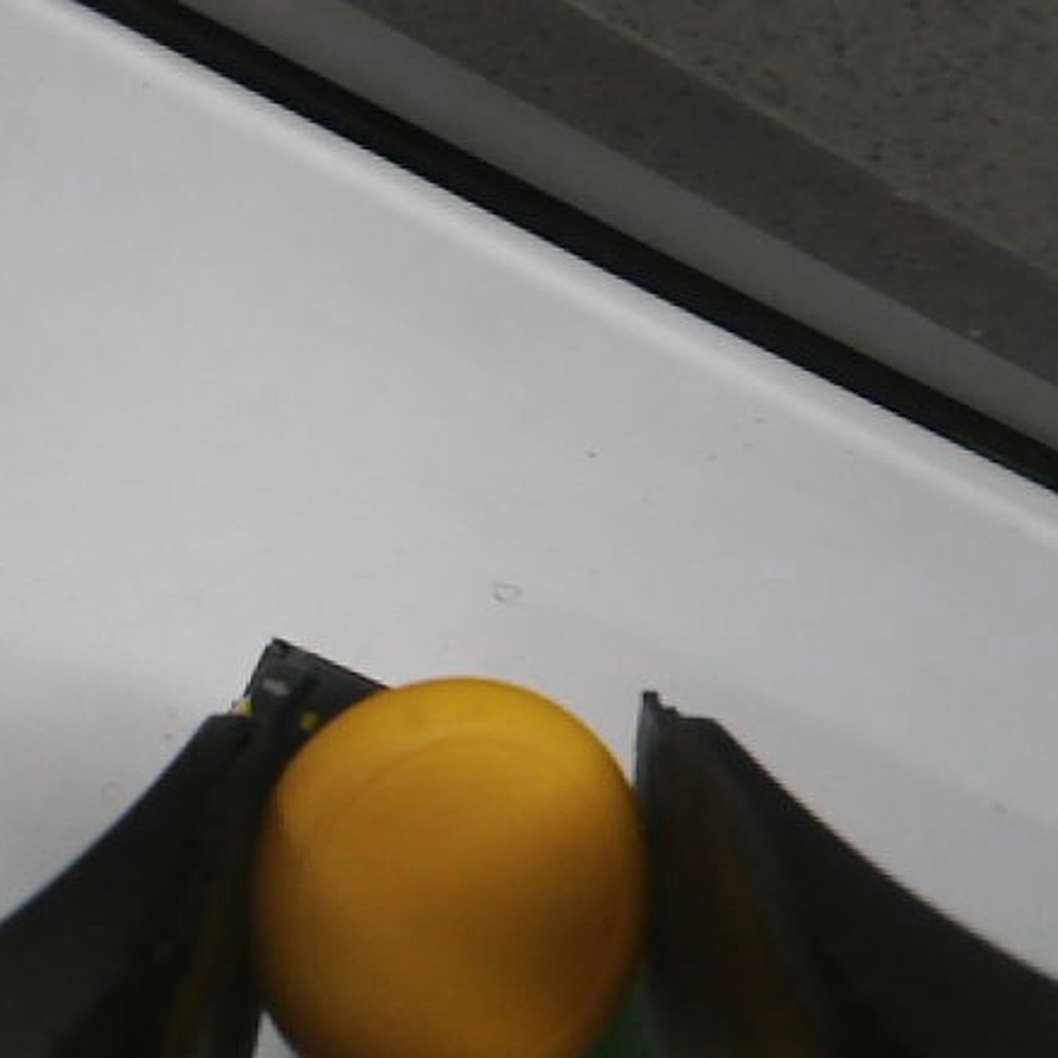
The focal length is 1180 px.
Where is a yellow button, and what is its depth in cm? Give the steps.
Position in the image: (451, 856)
Endpoints: (254, 897), (644, 897)
Span in pixels = 644 - 254 = 390 px
Physical span: about 3.6 cm
Distance = focal length * physical span / span in pixels = 1180 * 3.6 / 390 = 10.9 cm
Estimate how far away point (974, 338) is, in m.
0.356
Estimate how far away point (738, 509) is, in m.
0.388
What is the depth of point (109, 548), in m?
0.333
